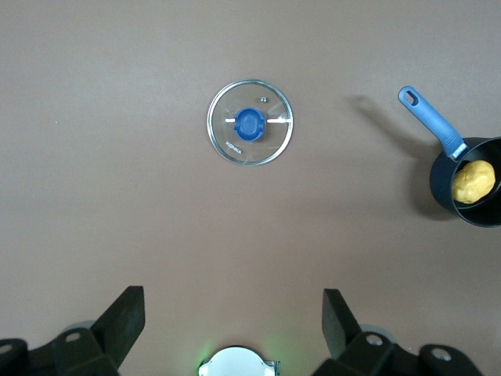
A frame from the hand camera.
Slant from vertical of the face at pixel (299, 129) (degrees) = 90
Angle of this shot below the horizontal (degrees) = 78
